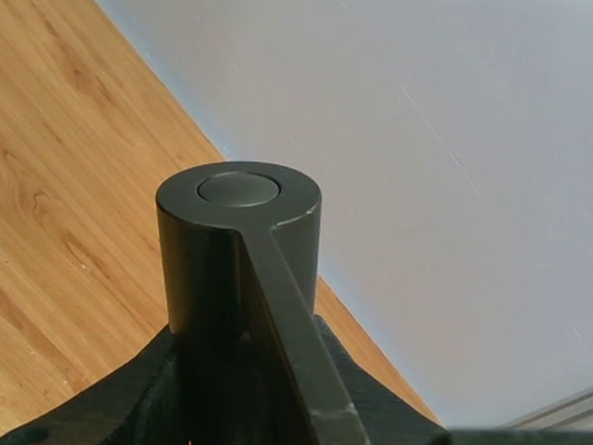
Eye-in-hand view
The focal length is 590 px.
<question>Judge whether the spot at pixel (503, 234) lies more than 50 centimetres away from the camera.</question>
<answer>Yes.</answer>
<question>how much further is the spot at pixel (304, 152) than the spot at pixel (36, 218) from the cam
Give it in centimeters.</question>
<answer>32.8 centimetres.</answer>
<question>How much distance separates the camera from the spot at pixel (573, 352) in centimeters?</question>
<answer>81.5 centimetres.</answer>
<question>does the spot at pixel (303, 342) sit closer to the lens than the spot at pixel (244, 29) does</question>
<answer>Yes.</answer>
